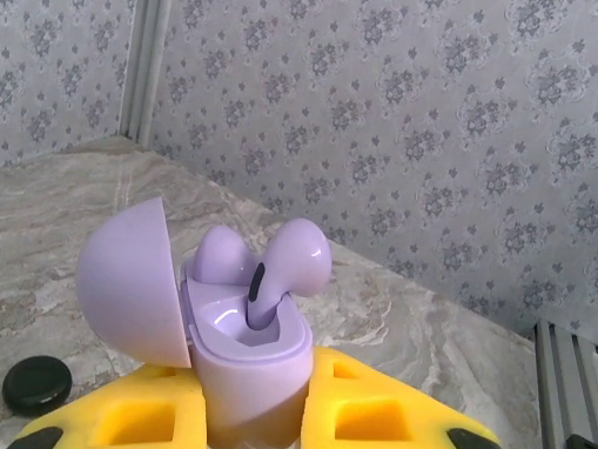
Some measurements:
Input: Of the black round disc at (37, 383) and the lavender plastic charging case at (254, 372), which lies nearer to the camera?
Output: The lavender plastic charging case
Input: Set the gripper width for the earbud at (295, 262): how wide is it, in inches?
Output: About 0.5 inches
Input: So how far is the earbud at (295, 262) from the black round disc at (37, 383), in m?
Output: About 0.329 meters
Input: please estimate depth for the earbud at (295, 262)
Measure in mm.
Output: About 87 millimeters
